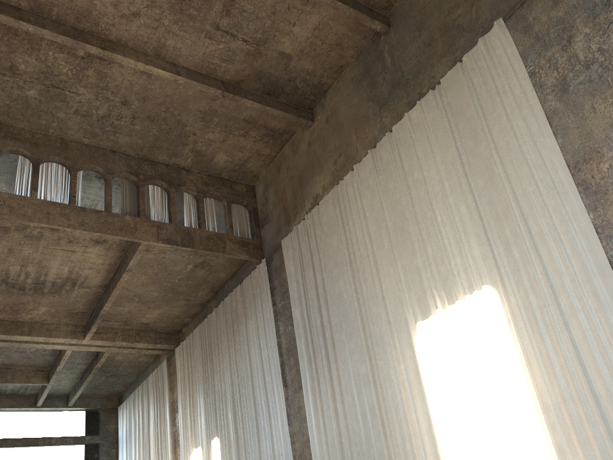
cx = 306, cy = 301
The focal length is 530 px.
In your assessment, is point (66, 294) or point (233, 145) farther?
point (66, 294)

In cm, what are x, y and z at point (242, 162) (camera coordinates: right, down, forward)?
(-191, -418, 1580)

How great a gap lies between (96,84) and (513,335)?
35.7ft

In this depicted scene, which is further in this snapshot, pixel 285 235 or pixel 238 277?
pixel 238 277

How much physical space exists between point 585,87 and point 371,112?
5199 millimetres

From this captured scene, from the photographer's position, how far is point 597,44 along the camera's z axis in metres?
7.70

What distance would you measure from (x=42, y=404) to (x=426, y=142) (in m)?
23.5

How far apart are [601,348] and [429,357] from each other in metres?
3.10

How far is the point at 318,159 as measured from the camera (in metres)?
13.8

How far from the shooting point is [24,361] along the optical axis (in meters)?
21.7

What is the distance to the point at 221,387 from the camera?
17.0 metres

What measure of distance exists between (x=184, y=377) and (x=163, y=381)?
2.56 meters

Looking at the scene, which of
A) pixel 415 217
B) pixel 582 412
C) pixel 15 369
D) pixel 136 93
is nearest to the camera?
pixel 582 412

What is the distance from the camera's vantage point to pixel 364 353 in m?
11.1

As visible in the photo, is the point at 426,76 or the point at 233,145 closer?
the point at 426,76

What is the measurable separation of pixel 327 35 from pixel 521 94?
555cm

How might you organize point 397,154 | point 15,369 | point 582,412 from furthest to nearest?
point 15,369 → point 397,154 → point 582,412

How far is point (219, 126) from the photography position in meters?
14.3

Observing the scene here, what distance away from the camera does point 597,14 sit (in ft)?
25.4

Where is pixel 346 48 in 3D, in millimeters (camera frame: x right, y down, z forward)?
(970, -6067, 12623)

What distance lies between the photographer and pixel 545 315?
7.77m

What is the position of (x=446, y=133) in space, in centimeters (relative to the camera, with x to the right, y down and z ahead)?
(262, -313, 982)

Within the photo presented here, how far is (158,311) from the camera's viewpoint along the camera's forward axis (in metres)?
19.2
